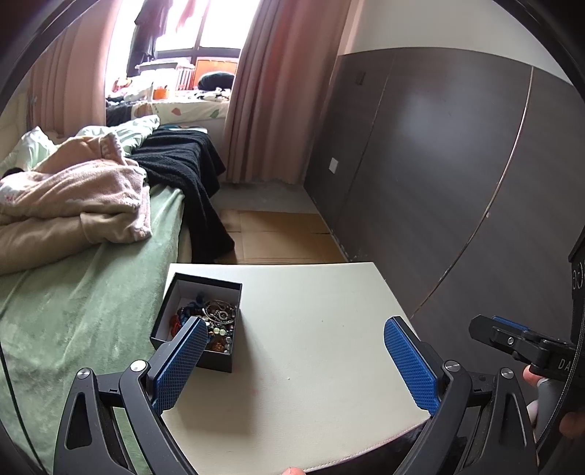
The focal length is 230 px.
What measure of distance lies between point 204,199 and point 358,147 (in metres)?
0.829

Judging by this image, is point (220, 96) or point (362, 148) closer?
point (362, 148)

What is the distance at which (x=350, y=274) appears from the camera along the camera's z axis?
0.451 metres

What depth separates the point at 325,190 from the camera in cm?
144.4

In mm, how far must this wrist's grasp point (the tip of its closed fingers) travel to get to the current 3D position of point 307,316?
235

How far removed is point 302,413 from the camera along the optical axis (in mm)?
230

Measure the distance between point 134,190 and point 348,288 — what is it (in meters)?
0.550

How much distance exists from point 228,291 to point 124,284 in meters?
0.199

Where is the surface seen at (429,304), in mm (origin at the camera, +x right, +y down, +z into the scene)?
(476, 179, 676)

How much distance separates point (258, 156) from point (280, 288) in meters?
1.374

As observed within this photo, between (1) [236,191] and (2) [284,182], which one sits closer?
(1) [236,191]

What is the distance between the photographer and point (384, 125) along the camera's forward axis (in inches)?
33.88

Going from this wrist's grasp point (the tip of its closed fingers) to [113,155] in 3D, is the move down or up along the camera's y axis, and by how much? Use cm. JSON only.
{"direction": "up", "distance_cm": 30.8}

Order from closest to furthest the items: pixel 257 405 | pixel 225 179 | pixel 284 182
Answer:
pixel 257 405 → pixel 225 179 → pixel 284 182

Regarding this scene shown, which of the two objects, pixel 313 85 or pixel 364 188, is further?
pixel 313 85

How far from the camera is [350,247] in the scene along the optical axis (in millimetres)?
1186

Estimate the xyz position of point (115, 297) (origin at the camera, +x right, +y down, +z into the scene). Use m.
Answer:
(-0.295, 0.072, 0.281)

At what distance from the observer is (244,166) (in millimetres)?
1503

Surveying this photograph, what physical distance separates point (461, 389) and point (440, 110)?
887mm

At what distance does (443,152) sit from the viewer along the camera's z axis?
58.8cm

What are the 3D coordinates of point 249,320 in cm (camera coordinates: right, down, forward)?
(-6.8, 10.1, 32.7)

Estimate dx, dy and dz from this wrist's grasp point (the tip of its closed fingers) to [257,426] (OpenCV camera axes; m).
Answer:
(-0.043, 0.170, 0.076)

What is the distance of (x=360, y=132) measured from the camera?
1047 mm

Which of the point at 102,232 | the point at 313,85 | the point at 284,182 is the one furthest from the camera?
the point at 284,182

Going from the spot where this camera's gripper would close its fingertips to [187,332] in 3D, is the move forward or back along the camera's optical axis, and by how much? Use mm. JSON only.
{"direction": "back", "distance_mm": 42}

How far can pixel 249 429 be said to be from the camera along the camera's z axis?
201mm

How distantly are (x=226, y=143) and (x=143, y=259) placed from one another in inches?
49.12
